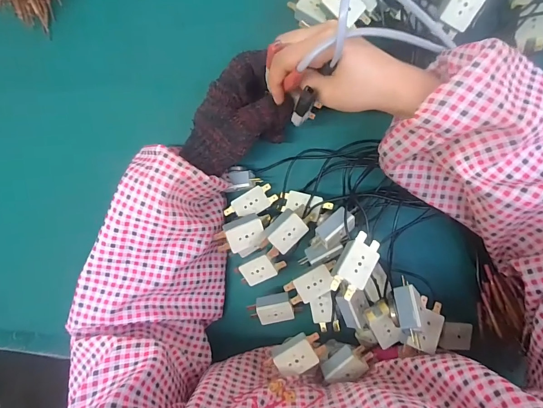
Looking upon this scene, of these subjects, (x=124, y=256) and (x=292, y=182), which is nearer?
(x=124, y=256)

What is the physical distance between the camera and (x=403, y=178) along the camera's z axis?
30.7 cm

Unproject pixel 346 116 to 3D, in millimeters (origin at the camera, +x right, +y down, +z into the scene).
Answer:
(85, -101, 390)

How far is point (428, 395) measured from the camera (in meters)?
0.281

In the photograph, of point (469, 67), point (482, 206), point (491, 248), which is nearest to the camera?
point (469, 67)

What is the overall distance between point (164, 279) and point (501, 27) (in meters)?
0.423

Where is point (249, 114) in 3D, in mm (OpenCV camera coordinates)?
(-22, -88, 334)

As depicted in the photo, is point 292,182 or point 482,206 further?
point 292,182

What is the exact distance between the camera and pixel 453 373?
25.9 centimetres

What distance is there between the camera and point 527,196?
25.8 cm

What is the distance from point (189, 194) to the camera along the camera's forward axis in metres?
0.344

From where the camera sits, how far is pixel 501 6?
341 millimetres

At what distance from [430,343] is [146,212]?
29.1 cm

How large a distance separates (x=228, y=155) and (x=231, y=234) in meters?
0.079

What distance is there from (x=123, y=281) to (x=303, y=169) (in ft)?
0.737

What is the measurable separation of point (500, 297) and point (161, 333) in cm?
34.9

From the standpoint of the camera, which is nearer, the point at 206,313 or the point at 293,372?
the point at 293,372

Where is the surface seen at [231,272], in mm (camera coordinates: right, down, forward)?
(-48, 81, 403)

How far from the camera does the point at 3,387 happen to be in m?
1.366

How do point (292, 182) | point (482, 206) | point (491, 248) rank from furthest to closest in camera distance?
point (292, 182), point (491, 248), point (482, 206)

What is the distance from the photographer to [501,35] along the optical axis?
34.5cm

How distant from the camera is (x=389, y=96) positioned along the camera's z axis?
0.928 feet

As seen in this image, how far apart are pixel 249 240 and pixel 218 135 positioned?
0.110 m
